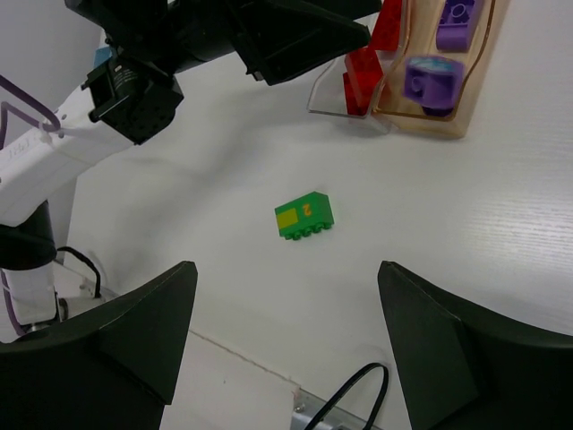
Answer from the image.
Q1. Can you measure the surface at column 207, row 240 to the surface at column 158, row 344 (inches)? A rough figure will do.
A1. ~19 inches.

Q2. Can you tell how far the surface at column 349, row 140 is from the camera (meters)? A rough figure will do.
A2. ~0.43 meters.

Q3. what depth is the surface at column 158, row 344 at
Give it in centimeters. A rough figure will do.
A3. ~11 centimeters.

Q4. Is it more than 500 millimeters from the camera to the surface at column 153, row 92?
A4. No.

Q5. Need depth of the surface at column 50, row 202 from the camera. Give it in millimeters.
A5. ~934 millimeters.

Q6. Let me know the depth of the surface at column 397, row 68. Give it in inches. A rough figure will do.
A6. ~14 inches.

